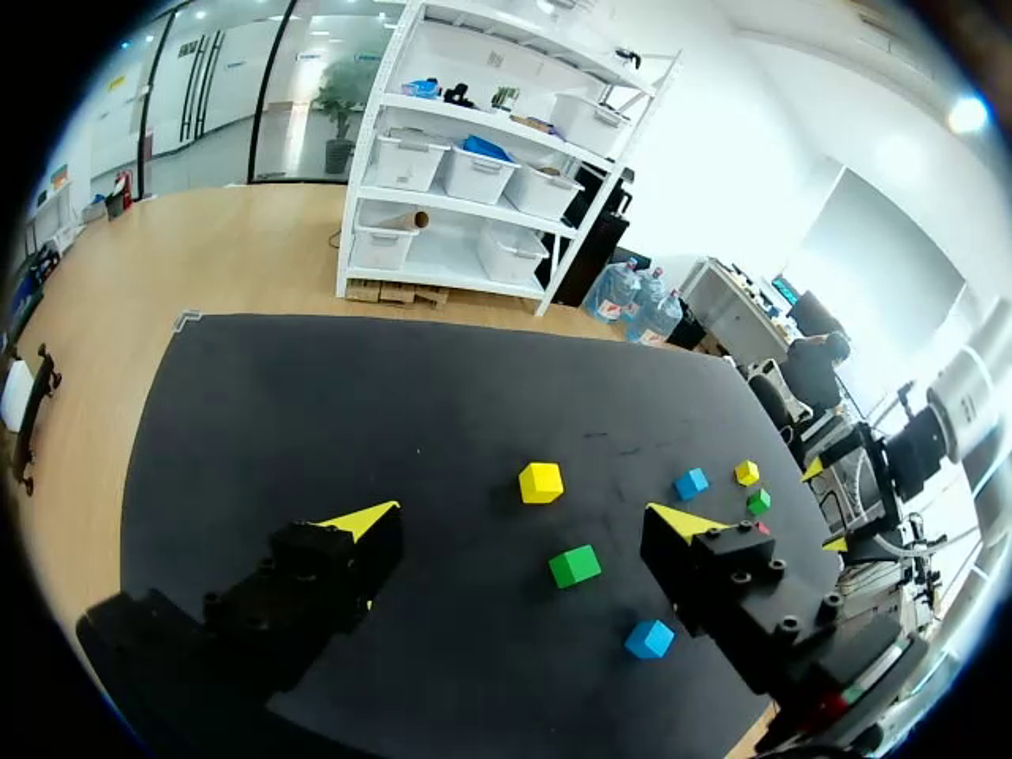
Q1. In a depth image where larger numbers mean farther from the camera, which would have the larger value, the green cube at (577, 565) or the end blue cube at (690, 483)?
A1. the end blue cube

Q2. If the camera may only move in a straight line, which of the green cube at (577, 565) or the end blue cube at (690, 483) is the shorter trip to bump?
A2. the green cube

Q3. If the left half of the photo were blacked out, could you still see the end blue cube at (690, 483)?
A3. yes

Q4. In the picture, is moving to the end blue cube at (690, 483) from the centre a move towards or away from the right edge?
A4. towards

